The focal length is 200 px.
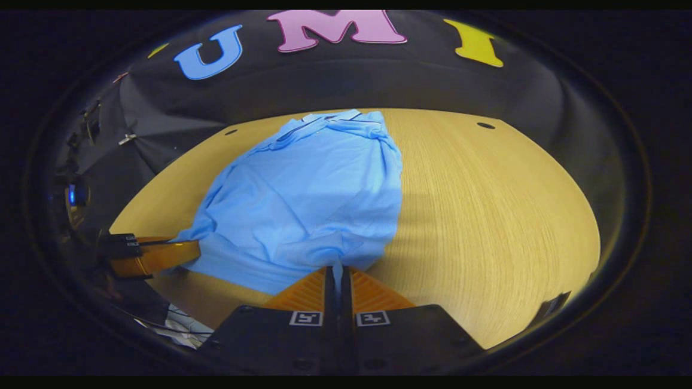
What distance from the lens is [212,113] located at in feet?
2.075

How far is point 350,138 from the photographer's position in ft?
1.278

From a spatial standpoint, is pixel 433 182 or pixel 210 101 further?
pixel 210 101

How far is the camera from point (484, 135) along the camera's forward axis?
37.9cm

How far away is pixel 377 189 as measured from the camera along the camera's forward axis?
0.248 m

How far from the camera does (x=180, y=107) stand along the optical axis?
1.860ft

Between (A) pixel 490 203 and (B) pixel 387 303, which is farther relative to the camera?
(A) pixel 490 203

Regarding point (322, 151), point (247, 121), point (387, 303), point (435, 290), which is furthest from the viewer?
point (247, 121)

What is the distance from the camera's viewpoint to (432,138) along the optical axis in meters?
0.371

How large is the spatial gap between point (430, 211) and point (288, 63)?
60.2 centimetres

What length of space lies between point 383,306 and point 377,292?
1.5 centimetres

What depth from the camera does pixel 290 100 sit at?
59.6cm

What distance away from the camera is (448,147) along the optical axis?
13.15 inches

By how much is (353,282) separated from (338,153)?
276 mm

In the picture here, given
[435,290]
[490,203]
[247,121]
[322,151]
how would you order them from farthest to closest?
[247,121] > [322,151] > [490,203] > [435,290]

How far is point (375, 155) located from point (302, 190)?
0.140 metres

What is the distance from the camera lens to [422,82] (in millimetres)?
485

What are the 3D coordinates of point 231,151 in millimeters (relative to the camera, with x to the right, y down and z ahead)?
(-314, -143, 469)

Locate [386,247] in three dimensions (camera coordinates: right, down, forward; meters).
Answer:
(0.040, 0.056, 0.179)

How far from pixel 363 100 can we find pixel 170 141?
3.081ft

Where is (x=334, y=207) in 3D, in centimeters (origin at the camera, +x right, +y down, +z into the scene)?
(-1.3, 1.6, 22.9)

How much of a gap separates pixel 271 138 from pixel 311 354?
0.511m

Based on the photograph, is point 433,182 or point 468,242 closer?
point 468,242
